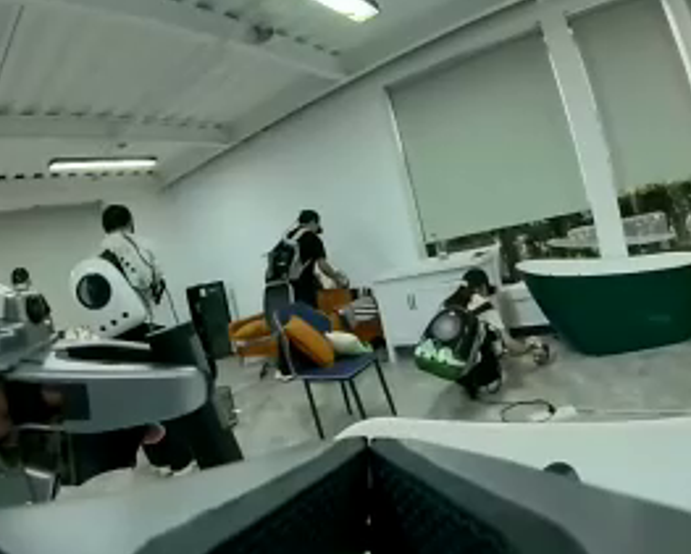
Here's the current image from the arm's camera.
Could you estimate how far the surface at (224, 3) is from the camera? Around 2.20m.
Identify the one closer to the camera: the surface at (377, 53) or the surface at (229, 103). The surface at (377, 53) is closer.
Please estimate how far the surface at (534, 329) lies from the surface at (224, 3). roughly 3.35m
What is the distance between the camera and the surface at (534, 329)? I'd estimate 3.06m.
